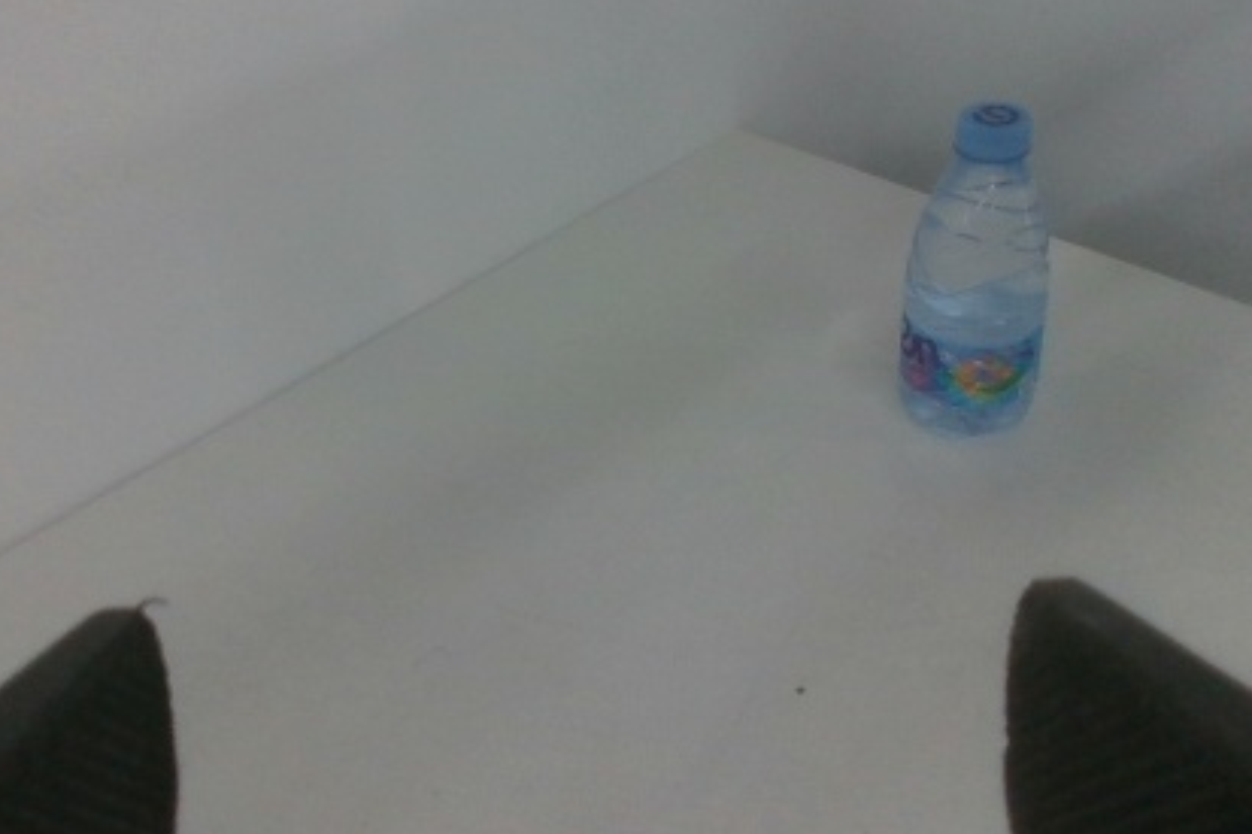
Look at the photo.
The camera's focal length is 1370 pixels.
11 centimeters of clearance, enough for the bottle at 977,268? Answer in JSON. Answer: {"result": true}
